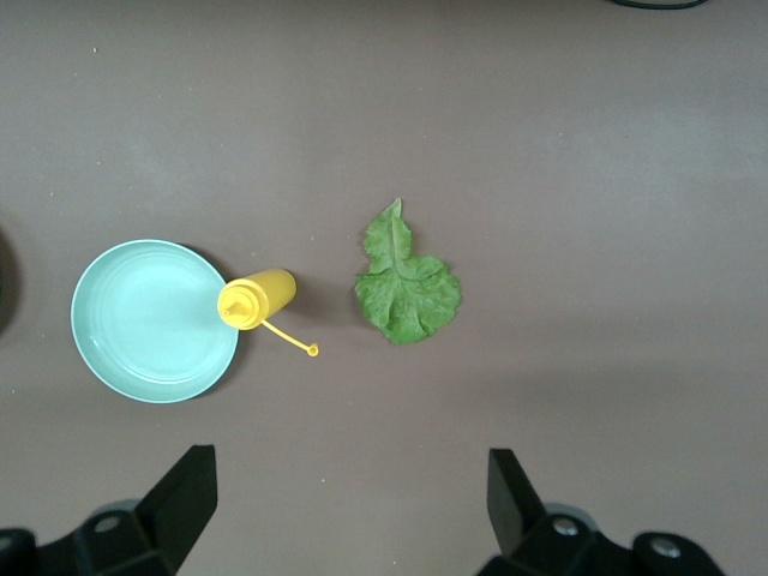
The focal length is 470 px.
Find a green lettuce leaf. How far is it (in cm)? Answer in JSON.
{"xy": [409, 294], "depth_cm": 55.7}
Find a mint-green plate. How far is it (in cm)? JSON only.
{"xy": [150, 333], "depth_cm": 56.6}
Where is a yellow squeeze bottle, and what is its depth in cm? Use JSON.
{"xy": [255, 297], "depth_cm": 41.7}
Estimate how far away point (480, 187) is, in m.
0.548
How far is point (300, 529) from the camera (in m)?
0.613
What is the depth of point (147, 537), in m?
0.108
